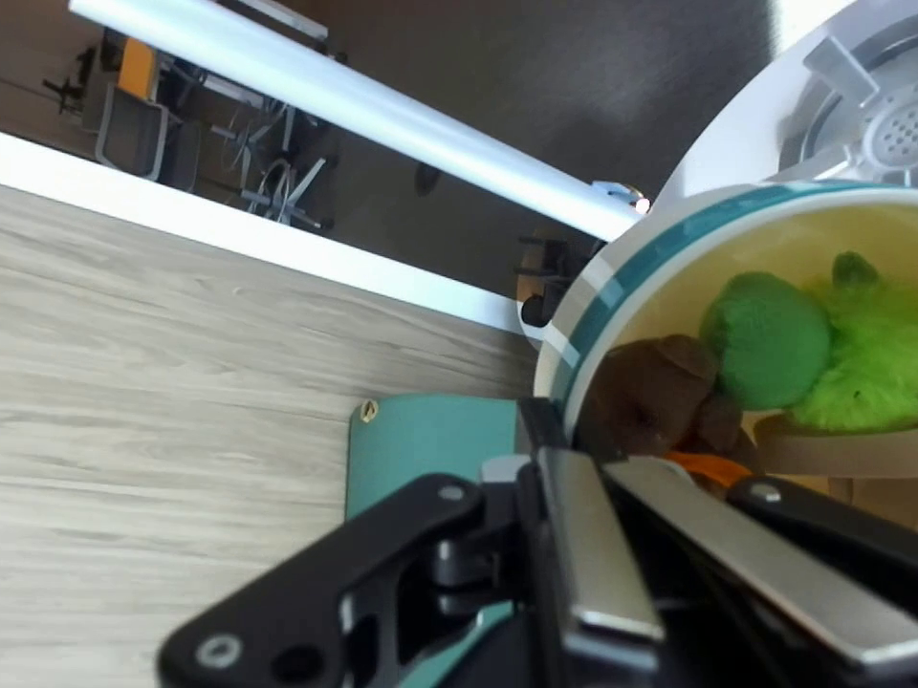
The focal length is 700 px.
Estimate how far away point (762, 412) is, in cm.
18.2
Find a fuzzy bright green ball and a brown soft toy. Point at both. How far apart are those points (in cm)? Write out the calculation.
Fuzzy bright green ball: at (899, 347), depth ≈ 16.9 cm
Brown soft toy: at (656, 402), depth ≈ 17.4 cm
Gap in the image plane ≈ 5.8 cm
Depth gap = 17.4 − 16.9 = 0.5 cm
Straight-line distance = √(gap in the image plane² + depth gap²) = √(5.8² + 0.5²) = 5.8 cm
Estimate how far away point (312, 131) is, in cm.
435.9
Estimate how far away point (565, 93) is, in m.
2.48
